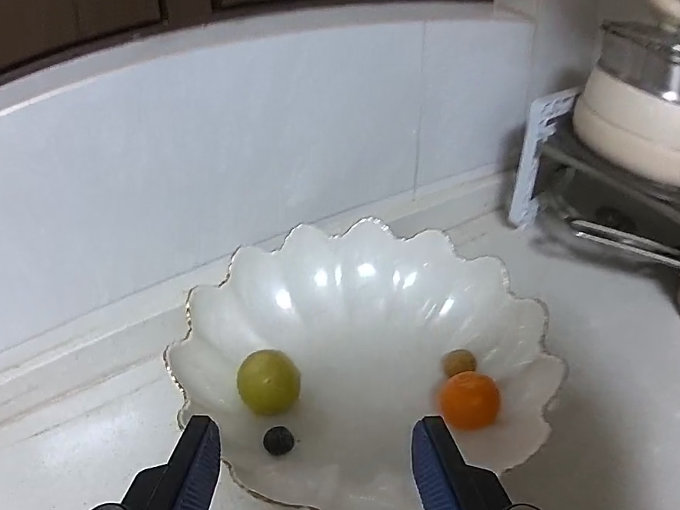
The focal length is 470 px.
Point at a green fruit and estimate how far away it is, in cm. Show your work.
Pixel: (268, 383)
Edge pixels: (268, 349), (268, 416)
Size in the image = 416 - 349 = 67 px
Real size: about 5.0 cm
Distance from the camera = focal length * real size / size in the image = 470 * 5.0 / 67 = 35.1 cm
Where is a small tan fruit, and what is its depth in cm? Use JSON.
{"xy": [458, 361], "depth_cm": 36.2}
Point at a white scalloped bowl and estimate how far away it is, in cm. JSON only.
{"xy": [367, 284], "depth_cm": 43.3}
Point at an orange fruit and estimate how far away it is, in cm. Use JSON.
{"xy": [468, 399], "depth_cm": 31.8}
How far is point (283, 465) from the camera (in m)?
0.317
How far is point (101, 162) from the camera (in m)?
0.305
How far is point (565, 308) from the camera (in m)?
0.441
